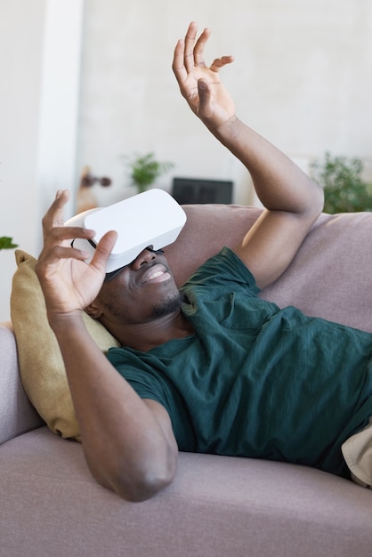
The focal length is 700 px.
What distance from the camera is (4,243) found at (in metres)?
2.01

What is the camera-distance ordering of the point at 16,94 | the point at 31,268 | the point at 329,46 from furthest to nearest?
the point at 329,46
the point at 16,94
the point at 31,268

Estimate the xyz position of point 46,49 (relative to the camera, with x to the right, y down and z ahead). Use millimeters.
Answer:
(-904, -1487, 4555)

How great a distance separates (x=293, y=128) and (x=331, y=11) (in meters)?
0.94

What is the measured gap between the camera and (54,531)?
1.23m

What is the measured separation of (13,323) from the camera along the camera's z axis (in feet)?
5.35

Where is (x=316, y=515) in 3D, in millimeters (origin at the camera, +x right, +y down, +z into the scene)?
(217, 394, 1167)

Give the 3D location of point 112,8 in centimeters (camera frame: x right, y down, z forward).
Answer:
(-58, -214, 557)

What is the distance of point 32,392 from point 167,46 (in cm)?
456

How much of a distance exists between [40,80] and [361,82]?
2.50 m

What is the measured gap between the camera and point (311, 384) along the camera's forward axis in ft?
4.83

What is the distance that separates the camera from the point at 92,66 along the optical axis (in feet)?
18.5

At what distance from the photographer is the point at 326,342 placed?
1.54 metres

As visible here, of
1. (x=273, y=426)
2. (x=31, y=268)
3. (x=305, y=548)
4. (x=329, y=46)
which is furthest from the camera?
(x=329, y=46)

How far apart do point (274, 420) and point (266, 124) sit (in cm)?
437

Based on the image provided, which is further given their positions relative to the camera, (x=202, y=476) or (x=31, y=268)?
(x=31, y=268)

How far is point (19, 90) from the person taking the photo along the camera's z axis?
177 inches

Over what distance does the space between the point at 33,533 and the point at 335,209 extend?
4.08 meters

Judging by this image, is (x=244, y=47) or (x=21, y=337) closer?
(x=21, y=337)

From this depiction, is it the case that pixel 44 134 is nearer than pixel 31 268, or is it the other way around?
pixel 31 268

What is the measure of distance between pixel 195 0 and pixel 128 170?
1438 millimetres

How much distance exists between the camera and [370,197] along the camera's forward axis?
490 cm

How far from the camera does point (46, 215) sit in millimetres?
1266
